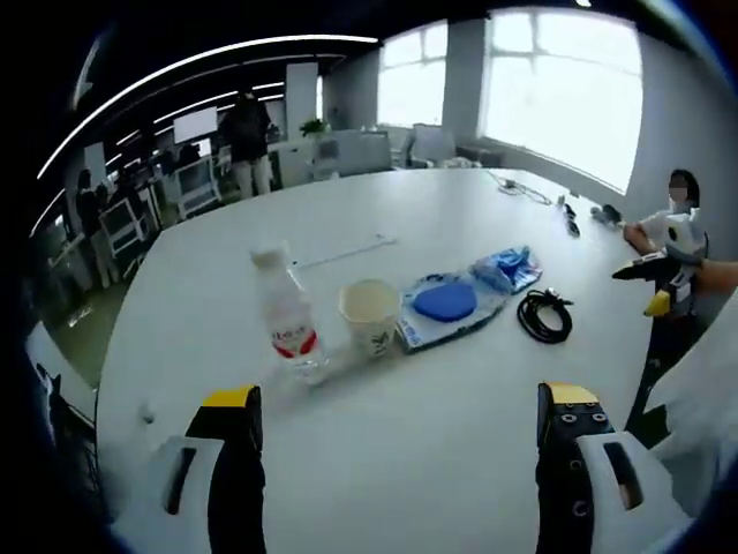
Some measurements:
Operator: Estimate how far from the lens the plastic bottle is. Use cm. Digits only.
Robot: 18.4
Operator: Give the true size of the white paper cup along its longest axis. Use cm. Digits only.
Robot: 9.2
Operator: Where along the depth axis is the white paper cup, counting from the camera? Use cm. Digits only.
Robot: 29.3
